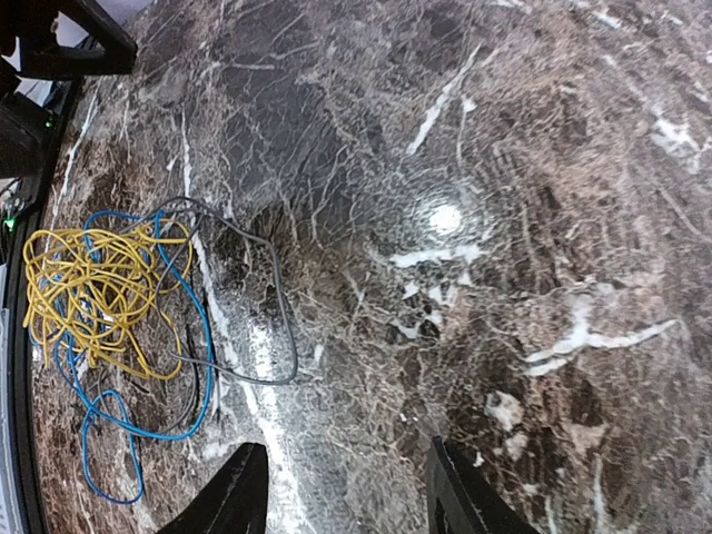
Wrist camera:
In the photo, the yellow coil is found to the left of the gripper.
